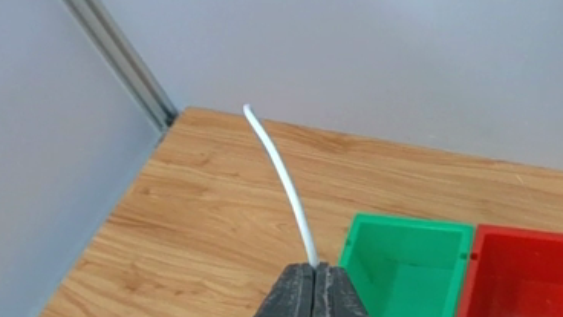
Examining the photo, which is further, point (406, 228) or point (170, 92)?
point (170, 92)

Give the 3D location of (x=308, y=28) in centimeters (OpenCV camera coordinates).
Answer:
(3.0, -13.7, 71.0)

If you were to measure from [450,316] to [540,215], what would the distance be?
18.6cm

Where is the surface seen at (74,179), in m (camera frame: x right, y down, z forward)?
(-0.281, 0.031, 0.912)

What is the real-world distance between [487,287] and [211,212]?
0.370m

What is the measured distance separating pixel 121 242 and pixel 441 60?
1.533 feet

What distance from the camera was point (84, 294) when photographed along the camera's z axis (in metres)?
0.823

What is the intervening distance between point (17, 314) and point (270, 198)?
0.371 metres

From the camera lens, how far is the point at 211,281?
2.503 feet

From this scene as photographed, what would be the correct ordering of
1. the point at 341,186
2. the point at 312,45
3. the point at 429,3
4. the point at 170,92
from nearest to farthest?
1. the point at 429,3
2. the point at 312,45
3. the point at 341,186
4. the point at 170,92

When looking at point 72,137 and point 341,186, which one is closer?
point 341,186

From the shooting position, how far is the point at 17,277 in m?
0.861

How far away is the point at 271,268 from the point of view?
29.19 inches

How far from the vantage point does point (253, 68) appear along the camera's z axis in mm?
822

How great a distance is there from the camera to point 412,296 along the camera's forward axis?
652 mm

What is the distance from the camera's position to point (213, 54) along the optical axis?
842 millimetres

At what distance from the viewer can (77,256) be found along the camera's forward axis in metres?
0.928
